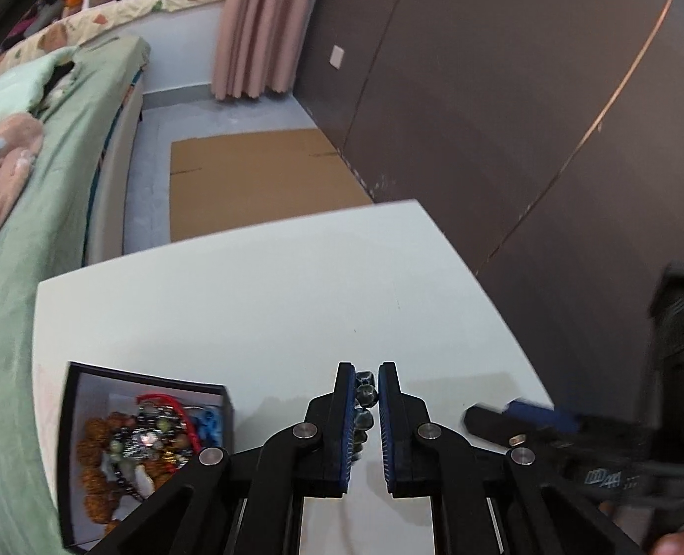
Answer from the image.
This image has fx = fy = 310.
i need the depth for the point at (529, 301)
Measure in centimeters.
58.6 centimetres
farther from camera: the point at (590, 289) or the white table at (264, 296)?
the point at (590, 289)
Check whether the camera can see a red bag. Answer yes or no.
no
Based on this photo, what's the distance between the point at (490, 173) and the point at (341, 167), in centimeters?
65.5 centimetres
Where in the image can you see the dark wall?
(536, 98)
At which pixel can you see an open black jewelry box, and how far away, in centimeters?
(134, 443), 13.0 centimetres
